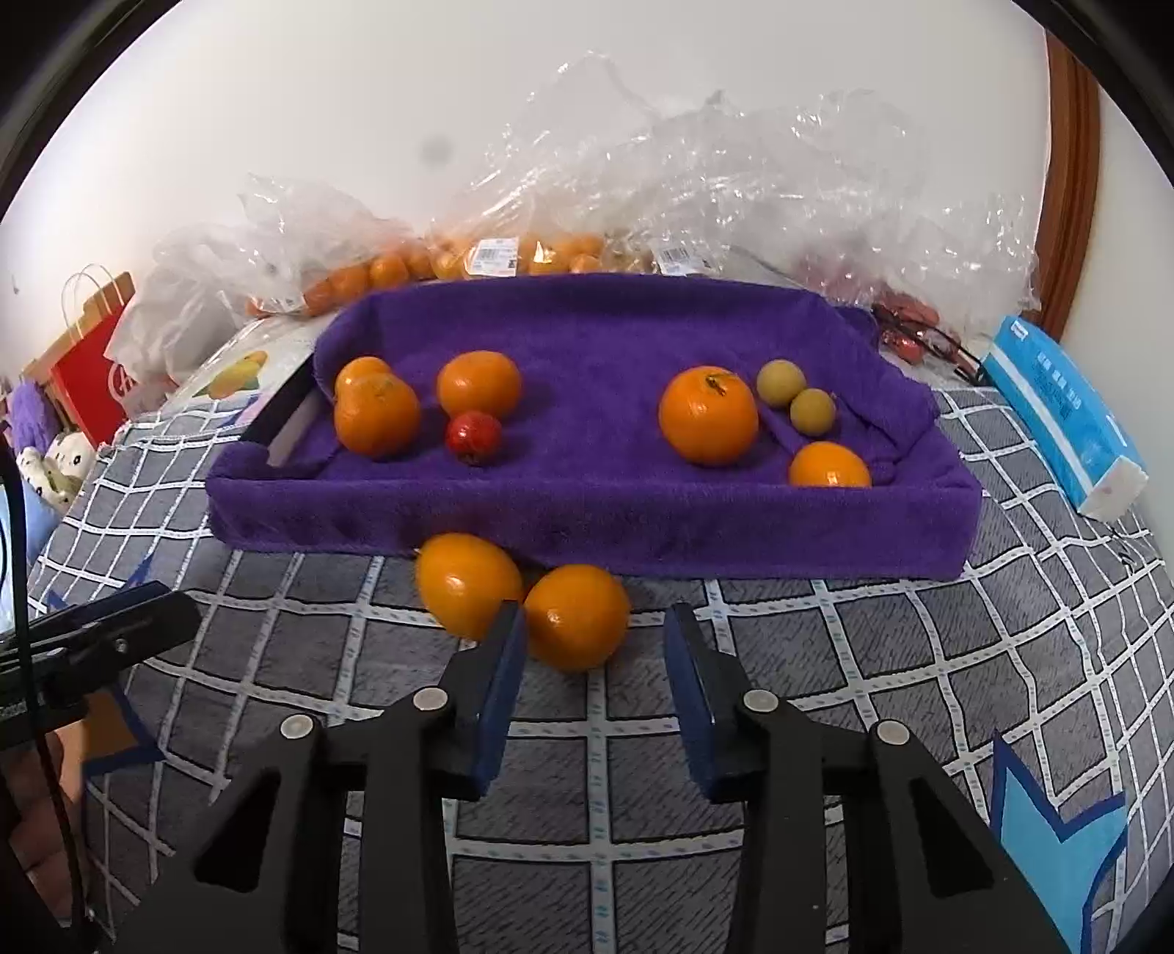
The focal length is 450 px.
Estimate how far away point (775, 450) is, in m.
0.199
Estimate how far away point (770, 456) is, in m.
0.196
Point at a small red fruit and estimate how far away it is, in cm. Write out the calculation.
Position in the image: (474, 437)
Opposite edges: (465, 460), (481, 412)
Size in pixels = sqrt((481 - 465)**2 + (460 - 412)**2) = 51 px
Physical size ~ 2.1 cm
Depth = focal length * physical size / size in pixels = 450 * 2.1 / 51 = 18.5 cm
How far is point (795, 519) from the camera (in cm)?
14.1
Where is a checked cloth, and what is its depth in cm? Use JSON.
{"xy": [844, 661], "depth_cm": 13.0}
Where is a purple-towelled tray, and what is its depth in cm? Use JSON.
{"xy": [588, 514], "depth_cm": 14.1}
